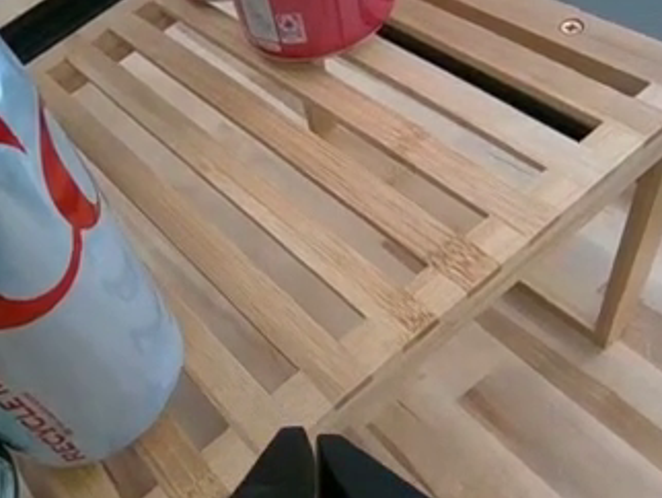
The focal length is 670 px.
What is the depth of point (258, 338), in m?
0.217
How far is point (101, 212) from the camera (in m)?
0.152
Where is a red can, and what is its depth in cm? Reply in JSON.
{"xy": [313, 11], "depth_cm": 25.1}
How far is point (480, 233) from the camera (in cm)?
21.5
